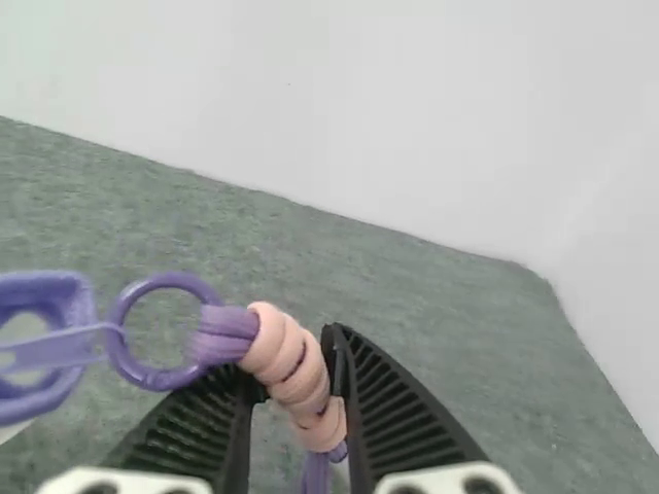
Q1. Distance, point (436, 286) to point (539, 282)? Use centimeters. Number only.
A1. 20.9

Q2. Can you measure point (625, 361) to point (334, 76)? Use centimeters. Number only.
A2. 46.1

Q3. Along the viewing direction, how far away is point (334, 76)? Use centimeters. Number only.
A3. 47.4

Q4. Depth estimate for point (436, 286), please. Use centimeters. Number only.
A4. 53.8

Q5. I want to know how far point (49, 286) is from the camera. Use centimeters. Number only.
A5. 9.1

